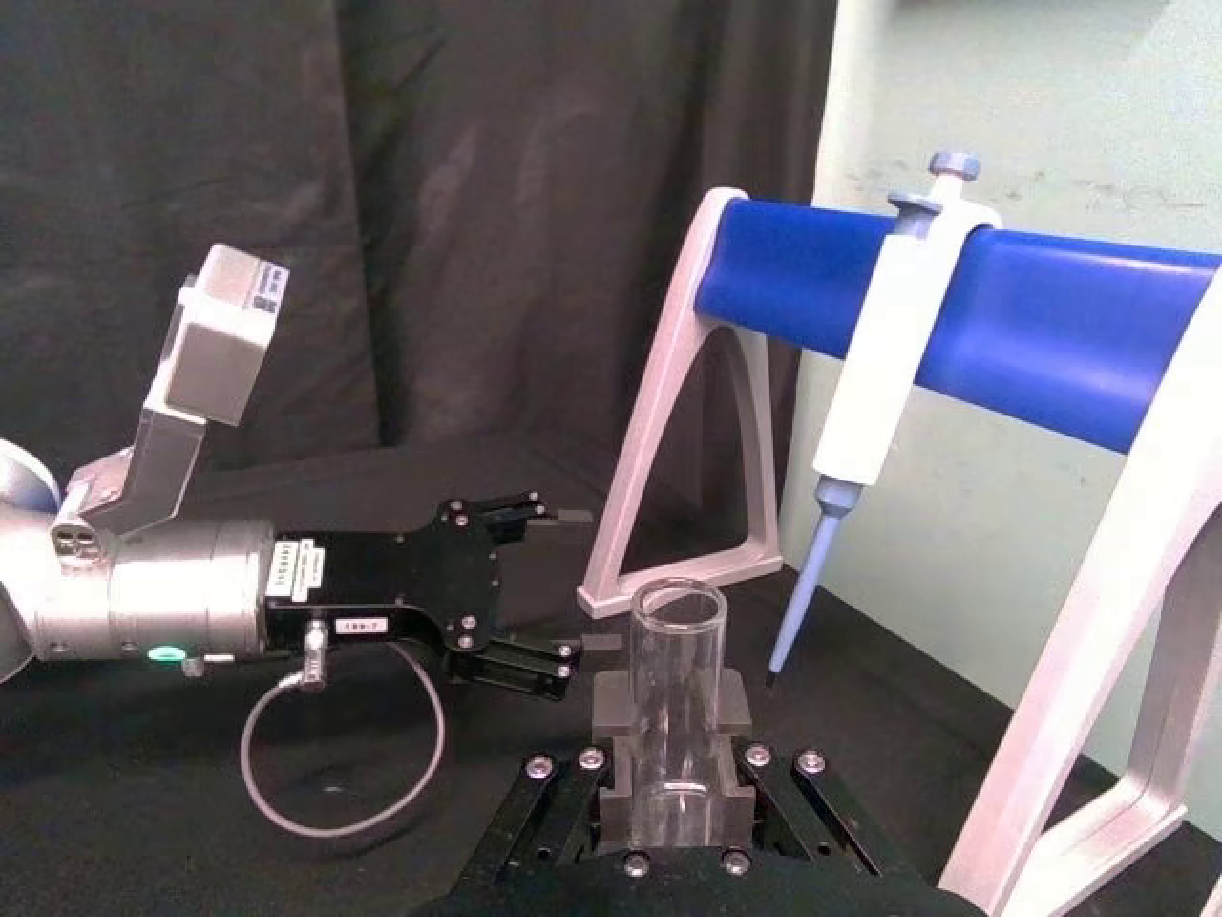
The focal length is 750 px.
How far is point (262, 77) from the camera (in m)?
0.58
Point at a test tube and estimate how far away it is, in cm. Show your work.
Pixel: (676, 640)
Endpoints: (634, 713), (716, 713)
Apparent size = 716 - 634 = 82 px
Physical size ≈ 1.6 cm
Distance = focal length * physical size / apparent size = 750 * 1.6 / 82 = 14.6 cm
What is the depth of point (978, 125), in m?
0.69
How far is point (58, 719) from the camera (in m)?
0.39
